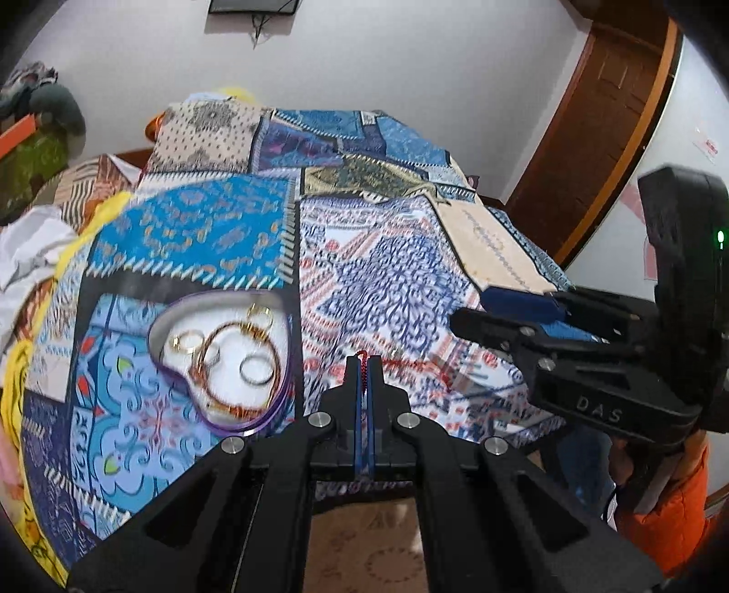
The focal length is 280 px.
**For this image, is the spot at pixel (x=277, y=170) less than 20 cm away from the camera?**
no

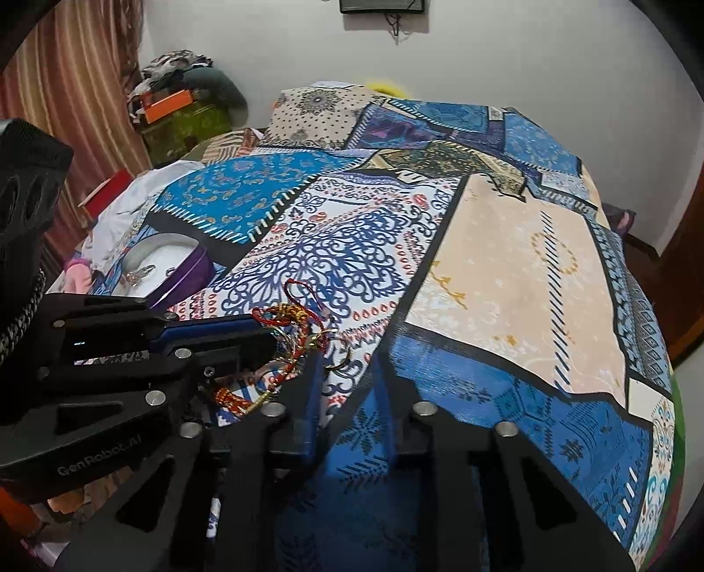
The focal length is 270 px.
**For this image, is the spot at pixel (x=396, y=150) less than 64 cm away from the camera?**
yes

